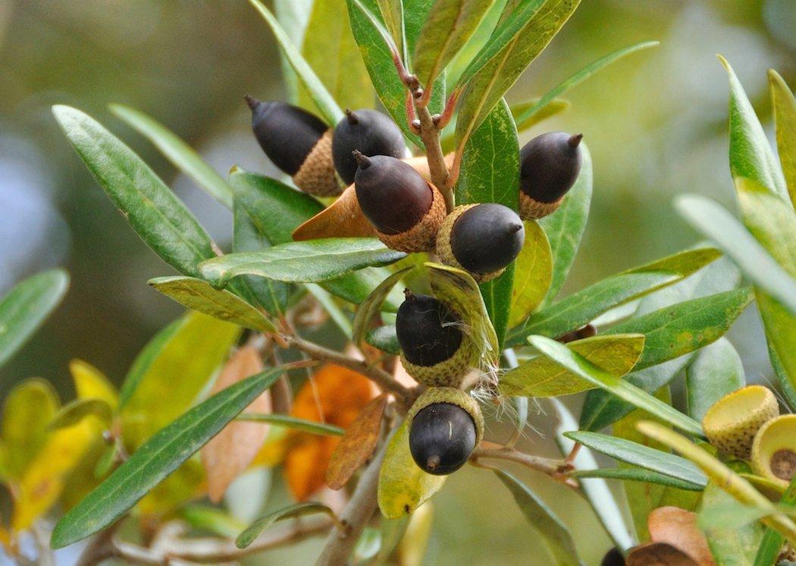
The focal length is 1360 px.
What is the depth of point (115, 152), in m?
0.229
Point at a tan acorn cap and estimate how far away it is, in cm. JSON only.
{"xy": [446, 245], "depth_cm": 21.0}
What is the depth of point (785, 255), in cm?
18.6
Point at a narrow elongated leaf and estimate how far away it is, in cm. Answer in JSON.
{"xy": [158, 460], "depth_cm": 23.6}
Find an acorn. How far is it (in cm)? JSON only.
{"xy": [296, 145], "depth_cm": 24.7}
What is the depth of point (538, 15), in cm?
20.7
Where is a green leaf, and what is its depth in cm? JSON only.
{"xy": [493, 187], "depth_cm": 22.1}
